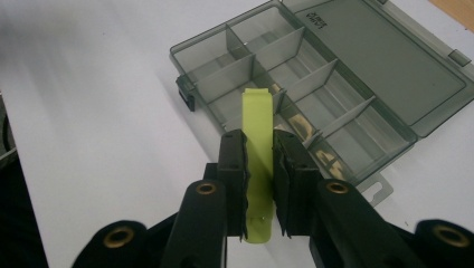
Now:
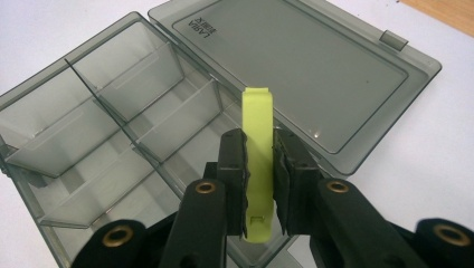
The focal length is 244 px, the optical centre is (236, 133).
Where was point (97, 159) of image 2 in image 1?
[229, 99]
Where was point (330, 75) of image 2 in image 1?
[406, 74]
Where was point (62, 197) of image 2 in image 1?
[204, 120]
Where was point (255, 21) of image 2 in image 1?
[353, 23]
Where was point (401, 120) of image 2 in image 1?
[454, 116]
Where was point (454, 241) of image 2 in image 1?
on the gripper
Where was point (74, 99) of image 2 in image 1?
[215, 54]
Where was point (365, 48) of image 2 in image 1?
[435, 60]
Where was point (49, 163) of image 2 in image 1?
[206, 94]
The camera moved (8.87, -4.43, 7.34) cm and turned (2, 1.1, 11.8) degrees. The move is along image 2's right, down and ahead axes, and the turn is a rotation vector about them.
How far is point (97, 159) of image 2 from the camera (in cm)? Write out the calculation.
Match in image 1: (229, 99)
Lens distortion: small
Without the rotation = (229, 99) rotated by (-2, -1.1, -11.8) degrees = (218, 110)
Parallax in x = 218 - 97 = 121 px
Pixels from centre = 218 - 236 = -18 px
Depth = (focal length · move right - pixels from centre · move ahead) / parallax = (244 · 8.87 - (-18) · 7.34) / 121 = (2164.28 - (-132.12)) / 121 = 2296.4 / 121 = 19.0 cm
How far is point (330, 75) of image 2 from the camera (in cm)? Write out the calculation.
Match in image 1: (406, 74)
Lens distortion: small
Without the rotation = (406, 74) rotated by (-2, -1.1, -11.8) degrees = (383, 51)
Parallax in x = 383 - 330 = 53 px
Pixels from centre = 383 - 236 = 147 px
Depth = (focal length · move right - pixels from centre · move ahead) / parallax = (244 · 8.87 - 147 · 7.34) / 53 = (2164.28 - 1078.98) / 53 = 1085.3 / 53 = 20.5 cm
